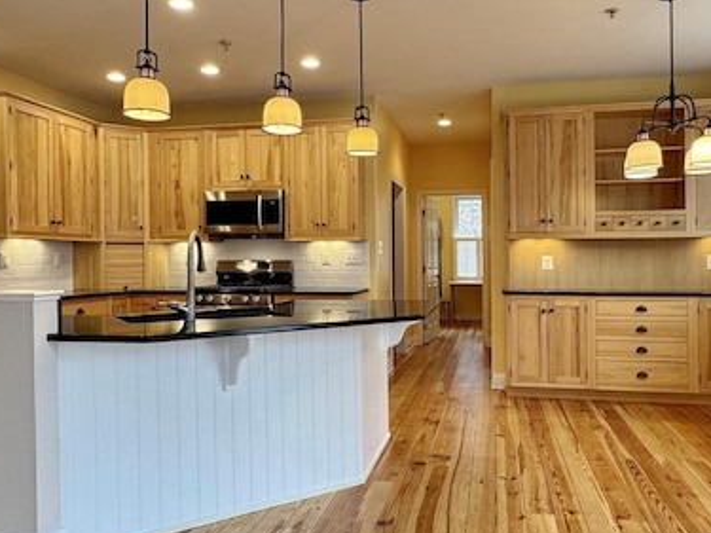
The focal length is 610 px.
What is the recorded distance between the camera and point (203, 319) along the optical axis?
2.80 m

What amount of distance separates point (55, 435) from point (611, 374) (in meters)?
4.00

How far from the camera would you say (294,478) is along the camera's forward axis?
287 centimetres

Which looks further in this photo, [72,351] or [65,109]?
[65,109]

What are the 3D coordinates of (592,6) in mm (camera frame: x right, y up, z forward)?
(1436, 1570, 3656)

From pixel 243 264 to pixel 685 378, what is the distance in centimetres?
393

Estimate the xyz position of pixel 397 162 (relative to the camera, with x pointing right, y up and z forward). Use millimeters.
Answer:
(493, 1219, 7119)

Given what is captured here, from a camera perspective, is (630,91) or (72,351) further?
(630,91)

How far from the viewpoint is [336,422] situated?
118 inches

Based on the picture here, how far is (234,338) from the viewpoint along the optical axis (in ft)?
8.36

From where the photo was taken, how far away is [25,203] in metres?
4.82

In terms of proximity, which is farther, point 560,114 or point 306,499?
point 560,114

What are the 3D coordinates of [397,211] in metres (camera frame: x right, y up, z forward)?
(0.51, 0.66, 7.36)

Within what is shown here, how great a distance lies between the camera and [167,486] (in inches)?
99.3

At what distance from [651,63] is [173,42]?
143 inches

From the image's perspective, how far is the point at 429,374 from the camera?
5.92 metres

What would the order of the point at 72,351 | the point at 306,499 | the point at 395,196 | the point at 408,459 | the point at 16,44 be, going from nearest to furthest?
the point at 72,351 < the point at 306,499 < the point at 408,459 < the point at 16,44 < the point at 395,196

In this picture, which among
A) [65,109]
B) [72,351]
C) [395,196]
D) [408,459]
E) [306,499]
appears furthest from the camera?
[395,196]

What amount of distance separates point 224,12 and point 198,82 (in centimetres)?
168

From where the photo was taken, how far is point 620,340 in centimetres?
474

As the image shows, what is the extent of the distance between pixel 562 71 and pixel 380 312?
10.0 ft

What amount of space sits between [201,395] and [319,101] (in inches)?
155

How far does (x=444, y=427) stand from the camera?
13.4 ft
